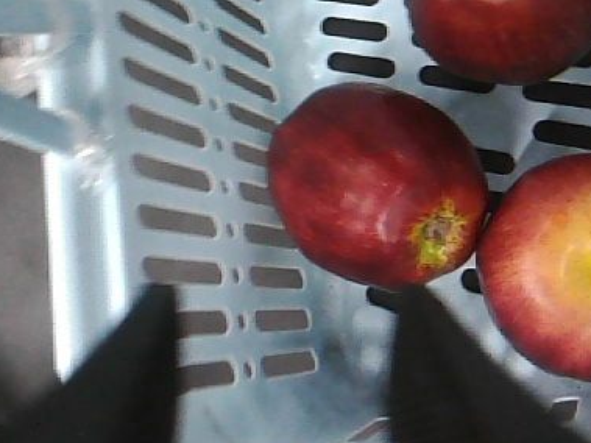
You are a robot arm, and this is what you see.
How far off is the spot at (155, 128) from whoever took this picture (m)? Roughly 0.254 metres from the viewpoint.
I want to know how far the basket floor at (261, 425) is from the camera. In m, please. Somewhere near 0.256 metres.
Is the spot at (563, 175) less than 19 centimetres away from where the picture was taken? no
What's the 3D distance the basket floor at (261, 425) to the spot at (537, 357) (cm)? It's about 9.0 centimetres.
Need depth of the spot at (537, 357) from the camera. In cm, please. It's roughly 24.9 centimetres from the lens.
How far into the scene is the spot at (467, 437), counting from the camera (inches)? Somewhere near 3.3 inches.
